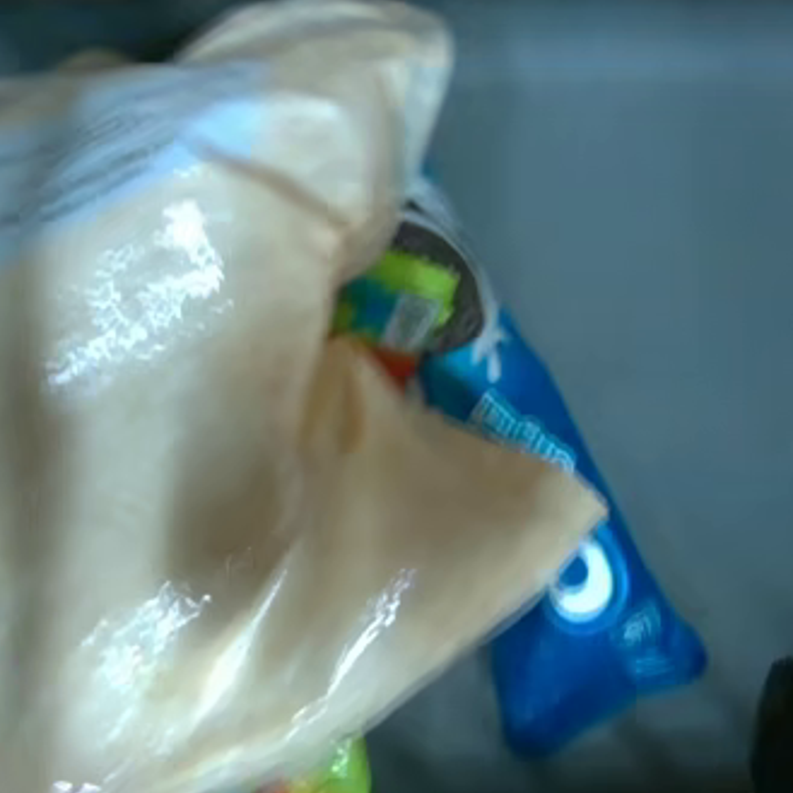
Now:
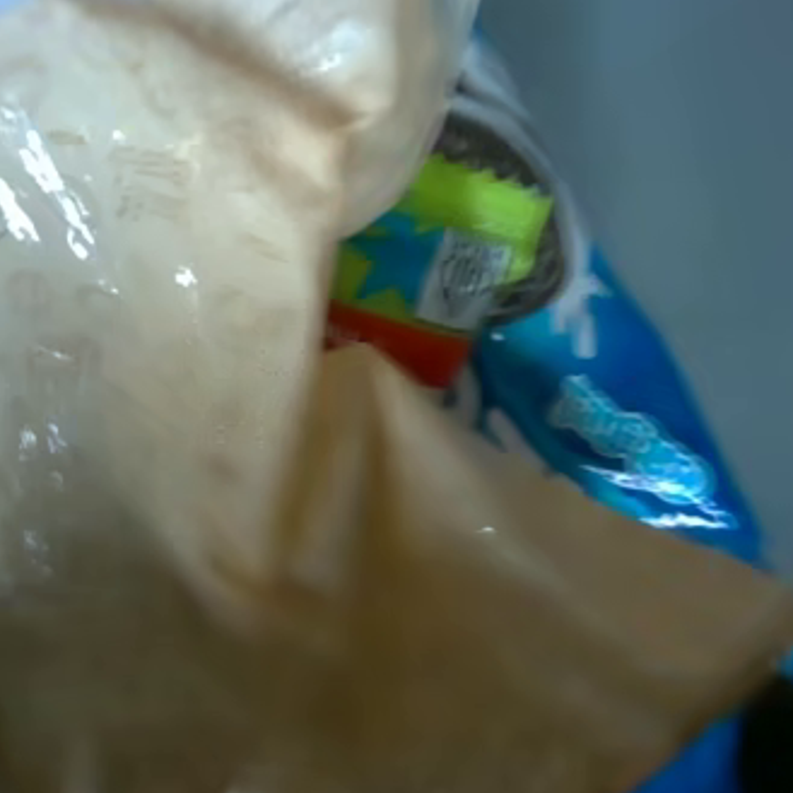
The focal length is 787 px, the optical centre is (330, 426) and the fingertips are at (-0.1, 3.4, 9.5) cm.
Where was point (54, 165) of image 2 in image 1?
[202, 243]
